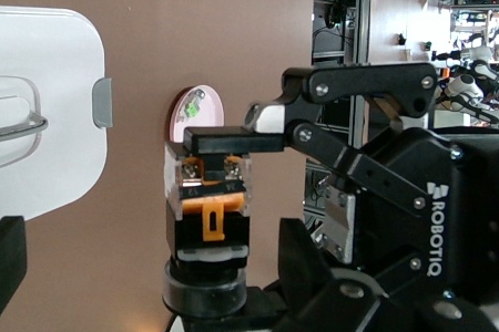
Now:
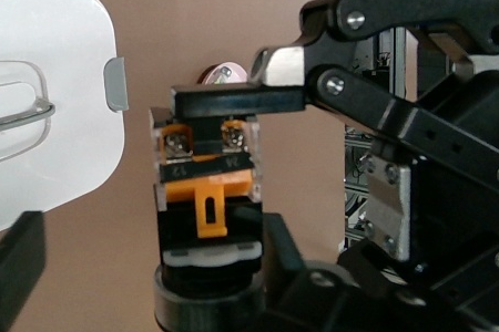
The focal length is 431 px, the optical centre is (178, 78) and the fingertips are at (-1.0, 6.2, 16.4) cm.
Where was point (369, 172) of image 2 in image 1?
[326, 197]
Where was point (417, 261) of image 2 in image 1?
[357, 264]
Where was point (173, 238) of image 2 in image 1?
[185, 240]
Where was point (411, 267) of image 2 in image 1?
[355, 266]
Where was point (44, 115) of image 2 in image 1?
[38, 129]
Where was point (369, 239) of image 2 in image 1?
[324, 248]
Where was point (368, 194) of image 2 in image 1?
[324, 215]
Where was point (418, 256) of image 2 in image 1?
[358, 260]
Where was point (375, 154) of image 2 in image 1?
[331, 184]
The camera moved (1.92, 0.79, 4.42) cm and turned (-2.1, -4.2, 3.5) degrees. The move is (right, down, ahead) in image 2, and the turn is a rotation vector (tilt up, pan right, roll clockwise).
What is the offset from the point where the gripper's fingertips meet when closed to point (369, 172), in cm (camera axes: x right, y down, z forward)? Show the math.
Match in image 1: (326, 197)
Lens distortion: small
Without the rotation = (326, 197) rotated by (2.1, 4.2, -3.5) degrees = (367, 173)
Shift in x = 367 - 369 = -2 px, too small to triangulate
Depth by eye ≈ 15.5 cm
Right of the camera = (x - centre x) * depth / focal length = (369 - 178) * 15.5 / 431 = 6.9 cm
Down from the camera = (y - centre y) * depth / focal length = (172 - 78) * 15.5 / 431 = 3.4 cm
Offset = (right, down, depth) - fingertips = (6.9, 3.4, 15.5) - (-1.0, 6.2, 16.4) = (7.9, -2.8, -0.9) cm
Between the fingers? no
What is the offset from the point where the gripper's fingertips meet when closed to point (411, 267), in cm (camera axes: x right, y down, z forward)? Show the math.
Match in image 1: (355, 266)
Lens distortion: small
Without the rotation = (355, 266) rotated by (2.1, 4.2, -3.5) degrees = (401, 241)
Shift in y = 241 - 267 = -26 px
Pixels from centre = 241 - 78 = 163 px
Depth = (focal length * move down - pixels from centre * move ahead) / shift = (431 * 0.79 - 163 * 4.42) / (-26) = (340.49 - 720.46) / (-26) = -379.97 / (-26) = 14.6 cm
Right of the camera = (x - centre x) * depth / focal length = (411 - 178) * 14.6 / 431 = 7.9 cm
Down from the camera = (y - centre y) * depth / focal length = (267 - 78) * 14.6 / 431 = 6.4 cm
Offset = (right, down, depth) - fingertips = (7.9, 6.4, 14.6) - (-1.0, 6.2, 16.4) = (8.9, 0.2, -1.8) cm
Between the fingers? no
